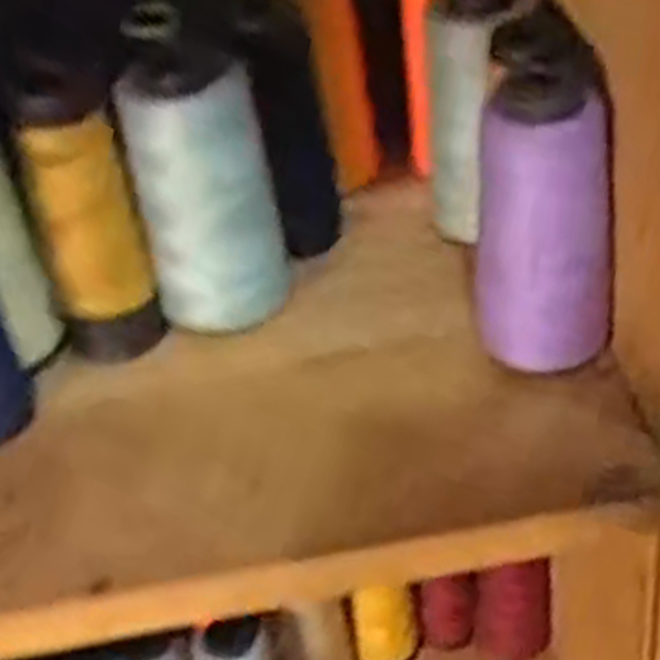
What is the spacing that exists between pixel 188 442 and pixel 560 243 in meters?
0.163

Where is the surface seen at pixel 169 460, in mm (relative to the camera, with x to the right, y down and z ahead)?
(-61, 51, 480)

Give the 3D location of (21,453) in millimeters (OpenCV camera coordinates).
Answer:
(-119, 48, 491)

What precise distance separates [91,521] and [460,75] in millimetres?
231

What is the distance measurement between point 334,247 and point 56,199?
0.134 meters

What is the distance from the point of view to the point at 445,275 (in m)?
0.553

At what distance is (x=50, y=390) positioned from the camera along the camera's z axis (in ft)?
1.689

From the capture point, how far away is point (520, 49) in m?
0.464

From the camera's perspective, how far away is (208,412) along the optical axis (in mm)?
497

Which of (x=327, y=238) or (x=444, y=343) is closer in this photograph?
(x=444, y=343)

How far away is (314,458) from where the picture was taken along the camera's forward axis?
47.1cm

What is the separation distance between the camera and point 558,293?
0.455m

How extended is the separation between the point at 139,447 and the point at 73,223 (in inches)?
3.58

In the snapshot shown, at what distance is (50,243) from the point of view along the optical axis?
0.500 metres

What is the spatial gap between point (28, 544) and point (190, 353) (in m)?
0.109

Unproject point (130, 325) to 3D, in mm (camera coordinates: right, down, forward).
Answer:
(-83, -1, 531)

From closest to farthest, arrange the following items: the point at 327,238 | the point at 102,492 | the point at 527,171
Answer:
the point at 527,171
the point at 102,492
the point at 327,238

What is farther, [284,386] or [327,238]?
[327,238]

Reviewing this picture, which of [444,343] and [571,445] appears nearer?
[571,445]

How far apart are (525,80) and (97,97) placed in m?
0.156

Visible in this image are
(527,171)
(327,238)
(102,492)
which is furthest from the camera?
(327,238)

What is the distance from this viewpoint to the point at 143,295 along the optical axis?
519mm

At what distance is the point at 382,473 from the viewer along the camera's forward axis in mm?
464
